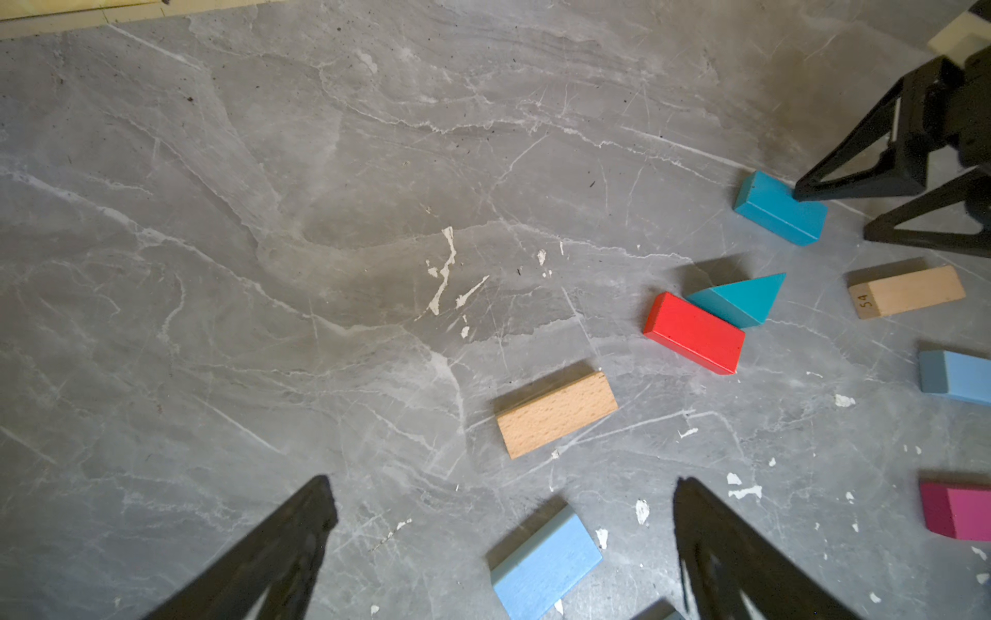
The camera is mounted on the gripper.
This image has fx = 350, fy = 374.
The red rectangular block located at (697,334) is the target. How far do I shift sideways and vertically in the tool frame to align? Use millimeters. The alignment correction needed for the red rectangular block located at (697,334) in the gripper frame is 132 mm right and 33 mm down.
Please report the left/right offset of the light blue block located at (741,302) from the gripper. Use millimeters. For the light blue block located at (741,302): 156 mm right.
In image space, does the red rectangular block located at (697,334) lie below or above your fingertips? In the photo, the red rectangular block located at (697,334) is above the fingertips.
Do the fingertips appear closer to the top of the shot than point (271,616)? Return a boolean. True.
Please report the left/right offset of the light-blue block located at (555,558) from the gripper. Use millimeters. For the light-blue block located at (555,558): 33 mm right.
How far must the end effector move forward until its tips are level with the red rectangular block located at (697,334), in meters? Still 0.133 m.
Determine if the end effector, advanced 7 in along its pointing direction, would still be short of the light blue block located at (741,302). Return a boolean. false
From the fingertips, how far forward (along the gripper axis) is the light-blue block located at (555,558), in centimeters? Close to 5.1 cm.
